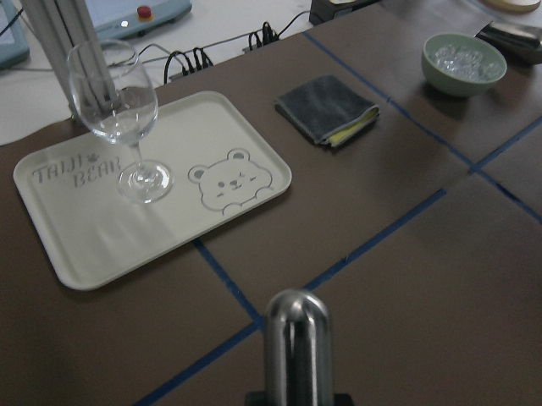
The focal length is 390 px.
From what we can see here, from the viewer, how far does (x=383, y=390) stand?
400mm

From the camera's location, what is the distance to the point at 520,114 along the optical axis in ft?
2.125

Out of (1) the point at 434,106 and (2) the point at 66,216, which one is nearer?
(2) the point at 66,216

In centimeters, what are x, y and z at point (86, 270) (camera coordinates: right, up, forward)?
(-20.7, -7.3, 44.1)

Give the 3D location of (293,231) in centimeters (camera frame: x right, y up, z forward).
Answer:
(2.8, -3.3, 49.4)

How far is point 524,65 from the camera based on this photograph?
0.726m

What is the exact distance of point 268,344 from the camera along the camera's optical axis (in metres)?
0.128

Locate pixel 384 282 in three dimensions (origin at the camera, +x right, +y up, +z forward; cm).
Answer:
(13.4, -9.1, 46.5)

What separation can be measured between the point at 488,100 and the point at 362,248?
384mm

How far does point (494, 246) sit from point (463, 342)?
142mm

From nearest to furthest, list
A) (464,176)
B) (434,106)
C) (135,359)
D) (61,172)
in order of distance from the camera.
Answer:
1. (135,359)
2. (61,172)
3. (464,176)
4. (434,106)

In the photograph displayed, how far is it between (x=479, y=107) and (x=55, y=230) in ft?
2.151

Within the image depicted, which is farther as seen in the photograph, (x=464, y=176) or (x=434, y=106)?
(x=434, y=106)

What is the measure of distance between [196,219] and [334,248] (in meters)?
0.174

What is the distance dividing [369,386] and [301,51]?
1.798 ft

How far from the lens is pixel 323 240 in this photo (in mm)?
490

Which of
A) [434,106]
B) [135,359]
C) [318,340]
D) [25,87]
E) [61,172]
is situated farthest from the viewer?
[25,87]

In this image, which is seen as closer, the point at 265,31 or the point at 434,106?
the point at 434,106

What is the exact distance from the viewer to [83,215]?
0.480m

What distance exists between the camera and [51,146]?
0.527 meters

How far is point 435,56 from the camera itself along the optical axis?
0.661m

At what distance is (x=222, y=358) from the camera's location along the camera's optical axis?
15.90 inches

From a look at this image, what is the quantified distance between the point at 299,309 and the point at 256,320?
318 mm
